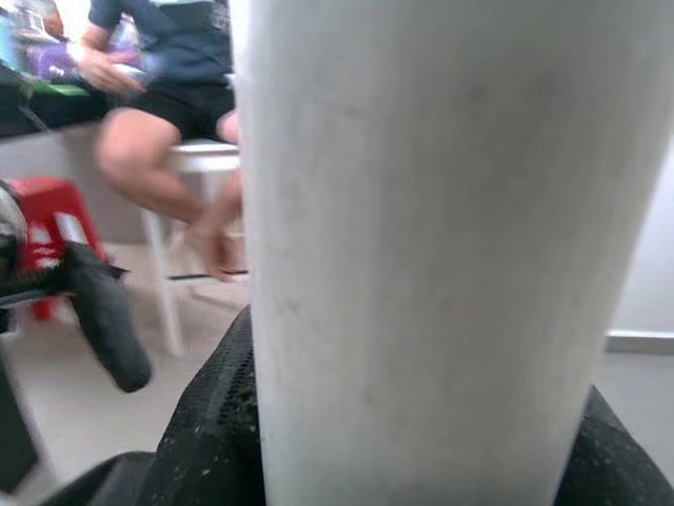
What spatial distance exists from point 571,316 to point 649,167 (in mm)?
19

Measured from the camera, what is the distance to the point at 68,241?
0.20 metres

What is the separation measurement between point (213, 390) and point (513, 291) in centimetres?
4.5

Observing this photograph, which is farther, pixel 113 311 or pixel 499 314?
pixel 113 311

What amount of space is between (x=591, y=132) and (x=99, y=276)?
0.19 m

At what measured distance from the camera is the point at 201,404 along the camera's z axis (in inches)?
2.51

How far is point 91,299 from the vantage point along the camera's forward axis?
0.587ft

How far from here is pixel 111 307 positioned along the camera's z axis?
176 millimetres

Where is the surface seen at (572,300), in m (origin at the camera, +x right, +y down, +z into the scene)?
(0.028, 0.006, 0.051)

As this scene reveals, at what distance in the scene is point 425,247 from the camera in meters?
0.05

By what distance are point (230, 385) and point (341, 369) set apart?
0.071 ft

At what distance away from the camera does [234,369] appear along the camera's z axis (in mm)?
69

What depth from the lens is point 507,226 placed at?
4.6 centimetres

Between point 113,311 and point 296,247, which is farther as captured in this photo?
point 113,311

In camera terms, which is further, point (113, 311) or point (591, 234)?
point (113, 311)

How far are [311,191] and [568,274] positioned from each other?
0.03 metres

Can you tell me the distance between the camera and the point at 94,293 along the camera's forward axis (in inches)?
7.11

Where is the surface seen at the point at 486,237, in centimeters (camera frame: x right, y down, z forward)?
(1.6, -0.1, 4.6)

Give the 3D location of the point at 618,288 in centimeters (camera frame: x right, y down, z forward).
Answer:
(3.6, 0.5, 5.6)

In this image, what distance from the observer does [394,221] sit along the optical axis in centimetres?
4.6
